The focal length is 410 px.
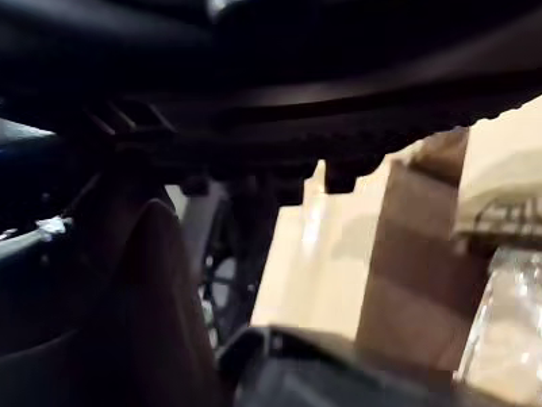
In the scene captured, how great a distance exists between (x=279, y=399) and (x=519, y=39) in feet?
0.38

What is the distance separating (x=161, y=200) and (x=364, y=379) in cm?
9.0

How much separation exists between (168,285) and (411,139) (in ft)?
0.17

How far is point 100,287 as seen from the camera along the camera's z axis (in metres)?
0.06

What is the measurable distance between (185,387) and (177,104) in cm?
5.2

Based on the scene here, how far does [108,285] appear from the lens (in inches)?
2.36

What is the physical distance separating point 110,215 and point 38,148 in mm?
14

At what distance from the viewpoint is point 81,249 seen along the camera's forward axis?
0.06 meters

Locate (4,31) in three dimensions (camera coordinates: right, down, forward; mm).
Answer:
(-31, -20, 46)

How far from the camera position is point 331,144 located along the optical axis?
74mm

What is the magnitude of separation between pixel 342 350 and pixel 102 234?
10.6 cm

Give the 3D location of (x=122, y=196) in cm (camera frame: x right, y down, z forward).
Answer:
(-2.4, -0.1, 6.4)

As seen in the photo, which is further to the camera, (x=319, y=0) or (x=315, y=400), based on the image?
(x=315, y=400)

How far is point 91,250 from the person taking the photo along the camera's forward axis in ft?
0.19

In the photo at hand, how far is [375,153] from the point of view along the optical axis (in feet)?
0.28

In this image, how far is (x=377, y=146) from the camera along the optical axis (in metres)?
0.08

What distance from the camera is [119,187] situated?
6.3 cm

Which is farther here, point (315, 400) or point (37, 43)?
point (315, 400)

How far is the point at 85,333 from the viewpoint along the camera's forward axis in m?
0.06

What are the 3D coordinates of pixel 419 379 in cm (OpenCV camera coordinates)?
(4.4, 5.3, 12.7)
